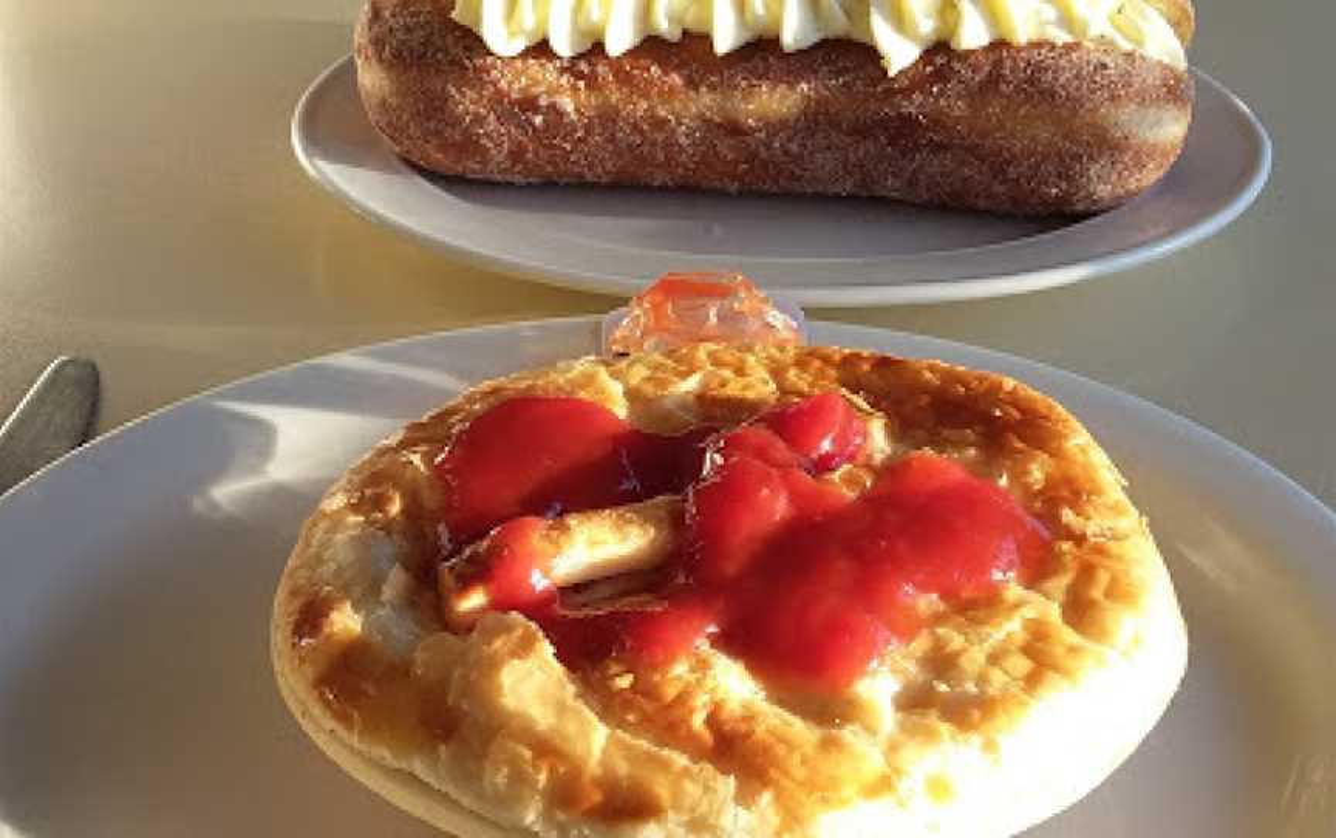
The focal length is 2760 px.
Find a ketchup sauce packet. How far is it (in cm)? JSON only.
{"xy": [701, 316], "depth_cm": 45.4}
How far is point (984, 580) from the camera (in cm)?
36.7
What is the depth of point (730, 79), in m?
0.54
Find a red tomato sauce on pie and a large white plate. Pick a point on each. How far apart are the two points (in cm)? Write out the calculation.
Red tomato sauce on pie: at (739, 532), depth: about 36.5 cm
Large white plate: at (780, 229), depth: about 53.5 cm
Gap across the image: about 5.3 cm
Depth gap = 53.5 - 36.5 = 17.0 cm
Straight-line distance = sqrt(gap across the image^2 + depth gap^2) = sqrt(5.3^2 + 17.0^2) = 17.8 cm
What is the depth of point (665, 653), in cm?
35.5
